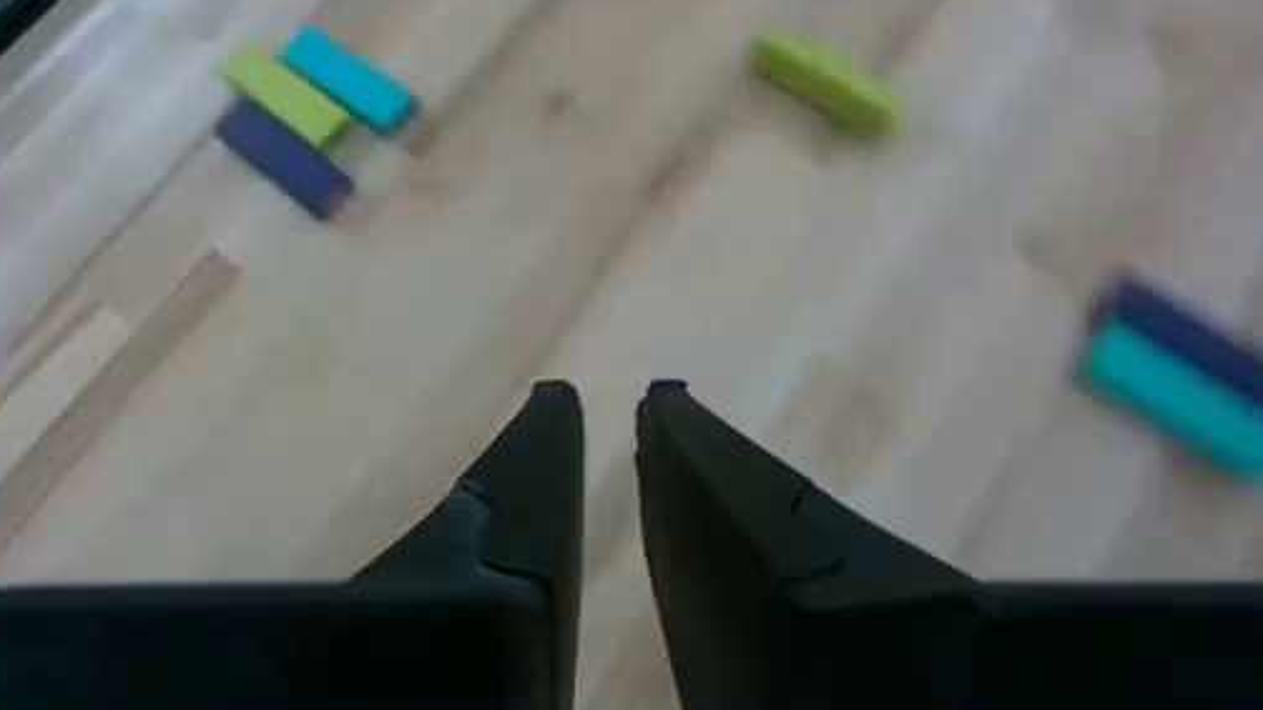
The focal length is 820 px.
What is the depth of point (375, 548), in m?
0.350
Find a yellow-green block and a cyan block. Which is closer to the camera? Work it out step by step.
Yellow-green block: at (282, 91), depth: about 41.3 cm
Cyan block: at (1151, 382), depth: about 32.9 cm
Compare the depths: 32.9 < 41.3
Closer: cyan block
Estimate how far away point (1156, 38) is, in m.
0.395
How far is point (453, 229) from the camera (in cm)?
39.6
